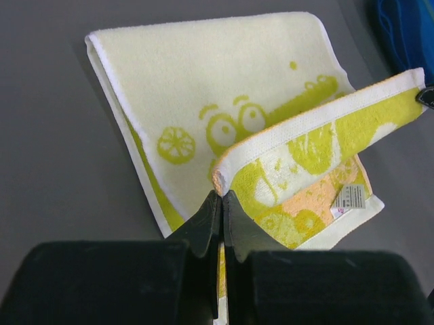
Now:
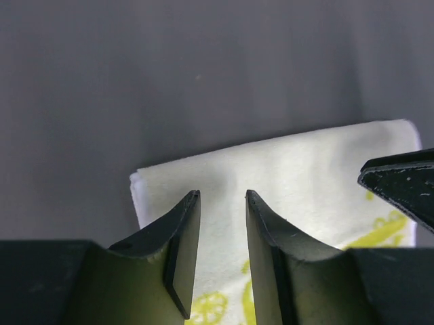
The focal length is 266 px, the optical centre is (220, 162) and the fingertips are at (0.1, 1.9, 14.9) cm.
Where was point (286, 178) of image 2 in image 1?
[216, 48]
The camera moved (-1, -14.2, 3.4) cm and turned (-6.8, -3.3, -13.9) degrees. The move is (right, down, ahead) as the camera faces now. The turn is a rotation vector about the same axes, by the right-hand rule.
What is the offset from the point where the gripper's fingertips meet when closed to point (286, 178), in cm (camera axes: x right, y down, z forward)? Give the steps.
In image 1: (216, 48)
Lens distortion: small
Corrected for the turn = (216, 48) rotated by (6.8, 3.3, 13.9) degrees = (265, 13)
Parallax in y = 13 − 178 = -165 px
Pixels from centre = 13 − 162 = -149 px
Depth = (focal length × move down − pixels from centre × move ahead) / parallax = (266 × (-14.2) − (-149) × 3.4) / (-165) = (-3777.2 − (-506.6)) / (-165) = -3270.6 / (-165) = 19.8 cm
Right of the camera = (x − centre x) × depth / focal length = (286 − 220) × 19.8 / 266 = 4.9 cm
Down from the camera = (y − centre y) × depth / focal length = (178 − 162) × 19.8 / 266 = 1.2 cm
From the fingertips = (right, down, depth) − fingertips = (4.9, 1.2, 19.8) − (0.1, 1.9, 14.9) = (4.8, -0.7, 4.9) cm
If I closed now, would that point be between the fingertips? no
